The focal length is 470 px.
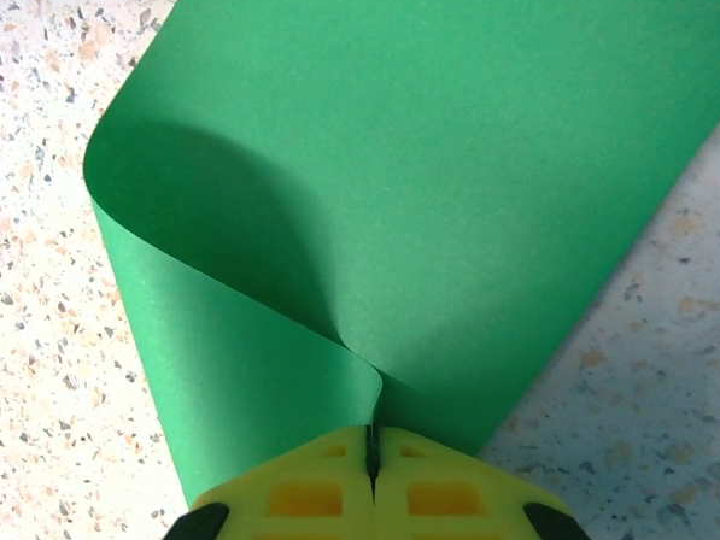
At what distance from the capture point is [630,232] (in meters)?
0.073

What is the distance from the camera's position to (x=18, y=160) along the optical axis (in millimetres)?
121

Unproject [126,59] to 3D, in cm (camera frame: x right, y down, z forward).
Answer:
(-5.2, -4.7, 10.6)

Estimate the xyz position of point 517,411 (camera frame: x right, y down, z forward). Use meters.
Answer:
(0.028, 0.025, 0.084)

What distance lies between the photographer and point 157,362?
9.9cm

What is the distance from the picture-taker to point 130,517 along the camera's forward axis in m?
0.122

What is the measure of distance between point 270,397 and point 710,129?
0.090 m

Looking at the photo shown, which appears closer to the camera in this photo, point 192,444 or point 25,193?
point 192,444

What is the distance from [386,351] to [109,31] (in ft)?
0.307

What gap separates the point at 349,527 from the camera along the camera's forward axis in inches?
2.27

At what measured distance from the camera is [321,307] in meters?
0.094

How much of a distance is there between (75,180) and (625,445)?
130mm

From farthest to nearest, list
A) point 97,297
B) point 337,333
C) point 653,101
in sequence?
point 97,297
point 337,333
point 653,101

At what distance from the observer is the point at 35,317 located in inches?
4.97

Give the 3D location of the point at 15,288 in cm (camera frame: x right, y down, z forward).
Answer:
(-9.3, 0.5, 12.8)

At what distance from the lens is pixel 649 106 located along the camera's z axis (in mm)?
70

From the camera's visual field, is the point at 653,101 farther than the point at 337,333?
No

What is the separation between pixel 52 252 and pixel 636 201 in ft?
0.430

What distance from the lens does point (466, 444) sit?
86 millimetres

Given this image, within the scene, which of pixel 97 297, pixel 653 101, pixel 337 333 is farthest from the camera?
pixel 97 297

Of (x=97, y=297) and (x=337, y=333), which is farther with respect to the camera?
(x=97, y=297)

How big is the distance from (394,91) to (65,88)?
8.2 centimetres

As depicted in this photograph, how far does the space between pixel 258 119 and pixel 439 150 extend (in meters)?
0.036
